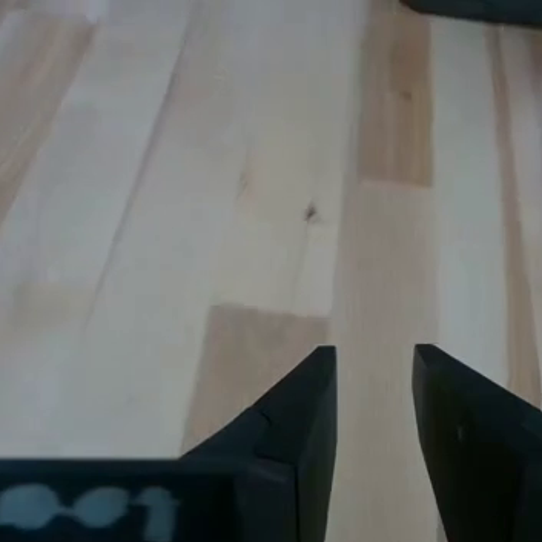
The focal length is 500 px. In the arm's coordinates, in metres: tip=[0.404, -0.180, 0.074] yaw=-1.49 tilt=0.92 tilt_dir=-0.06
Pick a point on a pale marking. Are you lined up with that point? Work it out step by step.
Pale marking: at (23, 504)
Going straight down, the gripper lands at: (325, 451)
Error right in the picture ~ -0.043 m
Error up in the picture ~ -0.037 m
Picture right, in the arm's axes = (cos(yaw), sin(yaw)) = (cos(-1.49), sin(-1.49)) = (0.081, -0.997)
Picture up, in the arm's axes = (-sin(yaw), cos(yaw)) = (0.997, 0.081)
Move = error right * picture right + error up * picture up = -0.043 * (0.081, -0.997) + (-0.037) * (0.997, 0.081) = (-0.040, 0.040) m
New position = tip + move = (0.404, -0.180) + (-0.040, 0.040) = (0.364, -0.140) m
Length of the move = sqrt((-0.040)**2 + 0.040**2) = 0.057 m
Lined up (within 0.02 m)? 0.057 >= 0.02, so no
